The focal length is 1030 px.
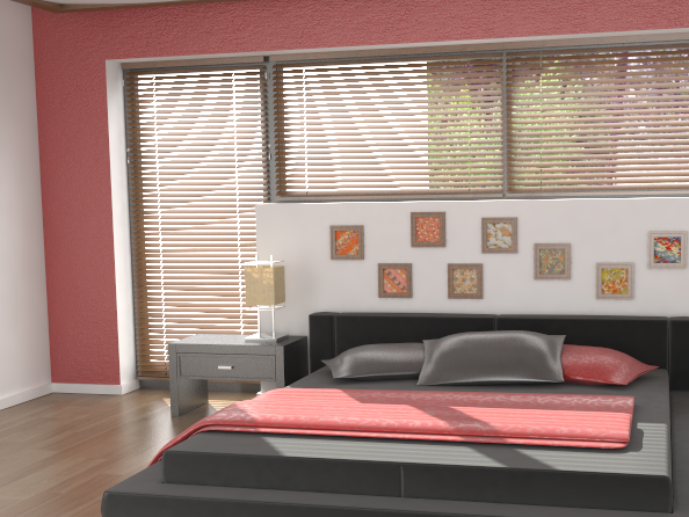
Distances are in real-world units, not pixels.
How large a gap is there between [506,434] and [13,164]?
12.8 ft

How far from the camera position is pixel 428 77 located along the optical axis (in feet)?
19.9

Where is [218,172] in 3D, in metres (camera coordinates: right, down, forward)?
(-0.78, -0.54, 6.51)

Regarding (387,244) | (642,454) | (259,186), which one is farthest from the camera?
(259,186)

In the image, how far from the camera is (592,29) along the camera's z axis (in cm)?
560

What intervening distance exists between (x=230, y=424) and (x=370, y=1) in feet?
9.43

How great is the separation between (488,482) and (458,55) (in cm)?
323

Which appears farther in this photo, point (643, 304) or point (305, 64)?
point (305, 64)

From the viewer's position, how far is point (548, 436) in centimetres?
377

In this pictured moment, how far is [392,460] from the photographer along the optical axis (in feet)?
11.9

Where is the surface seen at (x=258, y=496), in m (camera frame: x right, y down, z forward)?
(-0.31, 0.85, 3.65)

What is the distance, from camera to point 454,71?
6014mm

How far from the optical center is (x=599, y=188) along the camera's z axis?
5.82 m

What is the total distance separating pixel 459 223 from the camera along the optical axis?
5792 mm

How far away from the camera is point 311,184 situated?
21.0 feet

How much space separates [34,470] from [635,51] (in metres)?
3.87

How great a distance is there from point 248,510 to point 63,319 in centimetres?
347

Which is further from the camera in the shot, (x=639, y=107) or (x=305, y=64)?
(x=305, y=64)

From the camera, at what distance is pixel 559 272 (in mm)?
5641

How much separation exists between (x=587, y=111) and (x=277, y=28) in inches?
73.7

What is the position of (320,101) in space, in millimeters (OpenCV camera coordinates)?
(-141, -946, 6267)

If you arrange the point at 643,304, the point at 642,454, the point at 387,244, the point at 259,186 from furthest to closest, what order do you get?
the point at 259,186 > the point at 387,244 > the point at 643,304 > the point at 642,454

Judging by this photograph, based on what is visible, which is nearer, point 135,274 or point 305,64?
point 305,64
